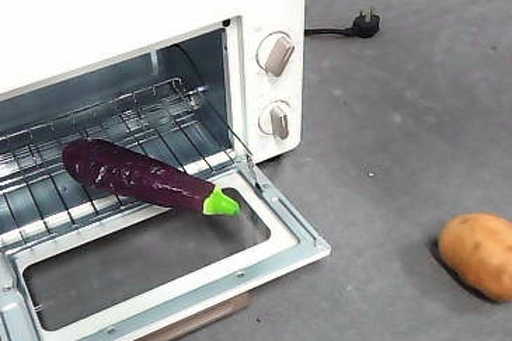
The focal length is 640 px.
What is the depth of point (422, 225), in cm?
63.3
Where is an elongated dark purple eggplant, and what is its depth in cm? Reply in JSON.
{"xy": [138, 176], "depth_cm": 56.6}
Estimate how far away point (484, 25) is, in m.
0.859
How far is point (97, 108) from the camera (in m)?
0.741
